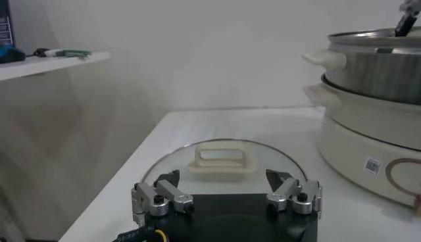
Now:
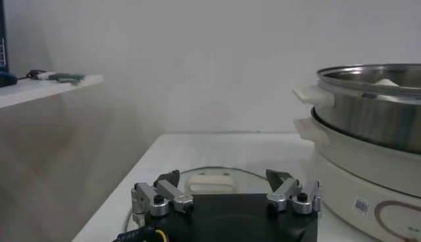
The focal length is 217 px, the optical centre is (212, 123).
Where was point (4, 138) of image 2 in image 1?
[15, 119]
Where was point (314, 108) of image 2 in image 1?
[324, 75]
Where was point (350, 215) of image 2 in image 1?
[361, 177]
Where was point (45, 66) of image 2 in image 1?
[51, 45]
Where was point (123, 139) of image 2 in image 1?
[131, 118]
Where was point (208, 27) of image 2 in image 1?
out of view
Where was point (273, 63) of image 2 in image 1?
[281, 35]
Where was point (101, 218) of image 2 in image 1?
[114, 186]
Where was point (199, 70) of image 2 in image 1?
[205, 45]
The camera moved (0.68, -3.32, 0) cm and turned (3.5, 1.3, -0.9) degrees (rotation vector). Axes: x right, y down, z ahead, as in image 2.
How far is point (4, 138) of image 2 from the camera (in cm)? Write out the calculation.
In image 1: (15, 119)
Lens distortion: small
Without the rotation = (15, 119) rotated by (-3.5, -1.3, 0.9) degrees = (6, 129)
Disparity in y = 129 − 138 = -9 px, too small to triangulate
Depth by eye ≈ 77.5 cm
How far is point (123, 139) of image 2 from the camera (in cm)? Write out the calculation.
In image 1: (131, 118)
Lens distortion: small
Without the rotation = (131, 118) rotated by (-3.5, -1.3, 0.9) degrees = (125, 130)
Disparity in y = 130 − 139 = -9 px, too small to triangulate
Depth by eye ≈ 74.3 cm
